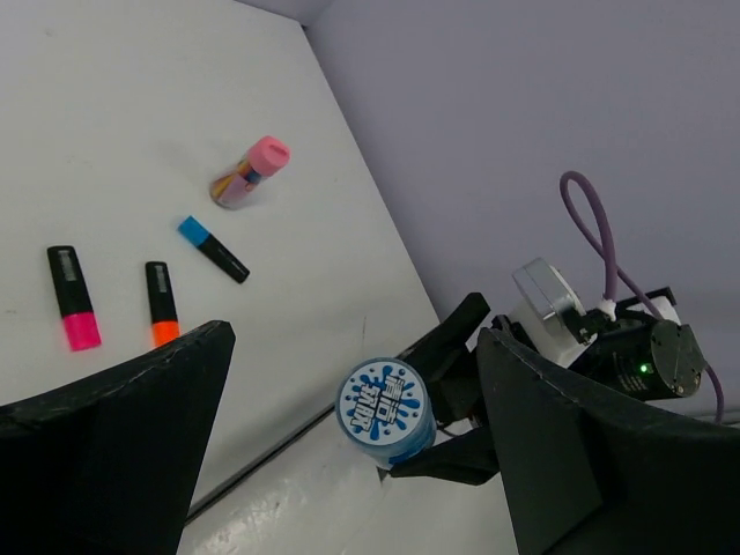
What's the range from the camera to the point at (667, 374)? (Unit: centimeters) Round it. Around 31 centimeters.
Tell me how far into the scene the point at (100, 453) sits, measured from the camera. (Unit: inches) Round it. About 3 inches.
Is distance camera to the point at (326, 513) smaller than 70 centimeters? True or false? true
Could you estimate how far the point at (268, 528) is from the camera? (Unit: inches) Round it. It's roughly 20 inches from the lens.
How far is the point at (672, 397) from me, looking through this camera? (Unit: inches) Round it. It's about 12 inches away.
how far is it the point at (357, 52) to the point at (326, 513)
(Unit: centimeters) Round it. Approximately 85 centimeters.
